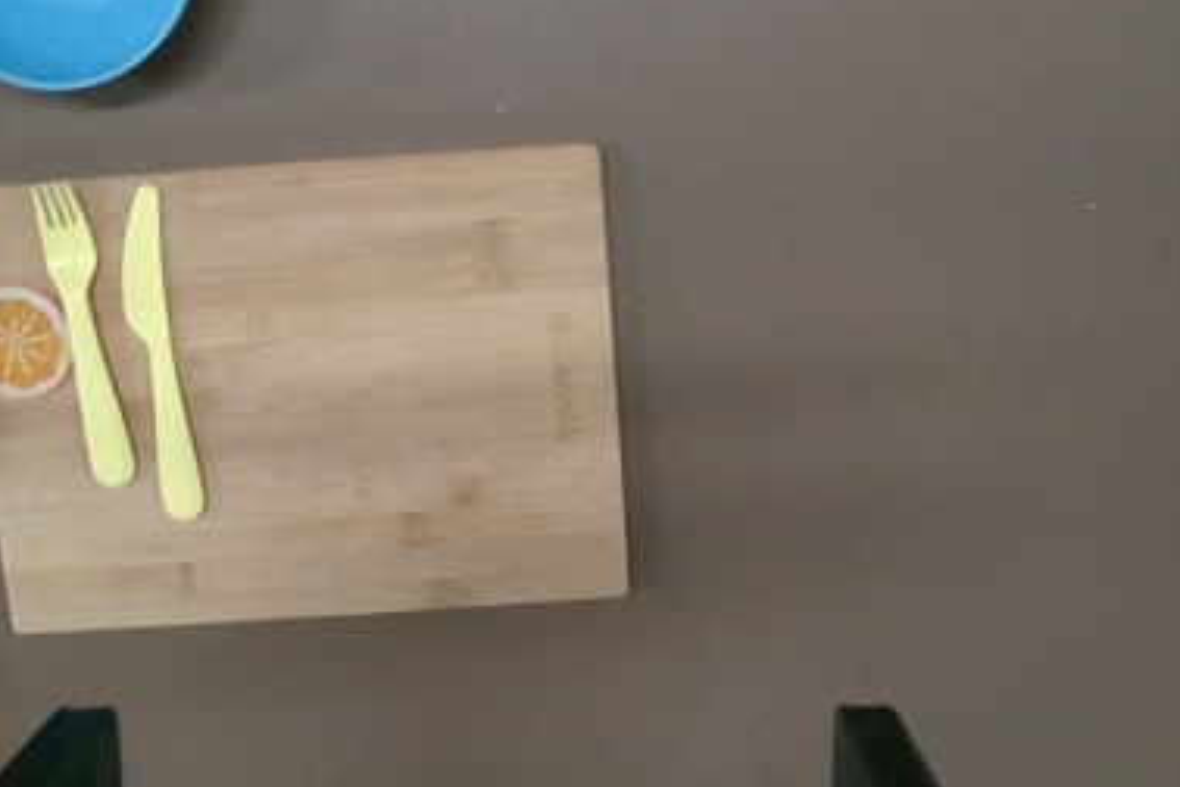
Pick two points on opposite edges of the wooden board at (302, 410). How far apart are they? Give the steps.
True size ≈ 23.4 cm
Endpoints: (287, 167), (316, 612)
Size in the image = √((316 - 287)² + (612 - 167)²) = 446 px
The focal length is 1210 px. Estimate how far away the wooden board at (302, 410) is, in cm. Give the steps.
Depth = focal length × true size / size in the image = 1210 × 23.4 / 446 = 63.5 cm
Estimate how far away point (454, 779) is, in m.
0.663
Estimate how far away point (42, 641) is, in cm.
65.1
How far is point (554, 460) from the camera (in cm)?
62.8
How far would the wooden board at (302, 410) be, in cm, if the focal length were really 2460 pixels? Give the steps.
Depth = focal length × true size / size in the image = 2460 × 23.4 / 446 = 129.1 cm
